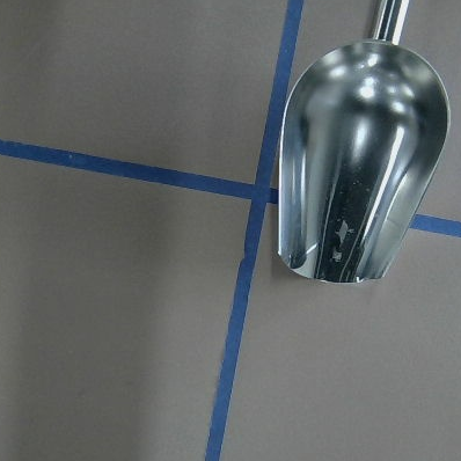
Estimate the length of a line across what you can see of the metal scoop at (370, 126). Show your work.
Actual size ≈ 9.6 cm
Endpoints: (283, 114), (444, 137)
Size in the image = sqrt((444 - 283)^2 + (137 - 114)^2) = 163 px
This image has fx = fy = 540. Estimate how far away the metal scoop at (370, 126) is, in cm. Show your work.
Depth = focal length * actual size / size in the image = 540 * 9.6 / 163 = 31.8 cm
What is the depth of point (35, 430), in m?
0.353
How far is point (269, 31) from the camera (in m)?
0.350
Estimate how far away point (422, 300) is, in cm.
35.8
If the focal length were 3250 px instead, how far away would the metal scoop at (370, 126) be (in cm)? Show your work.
Depth = focal length * actual size / size in the image = 3250 * 9.6 / 163 = 191.4 cm
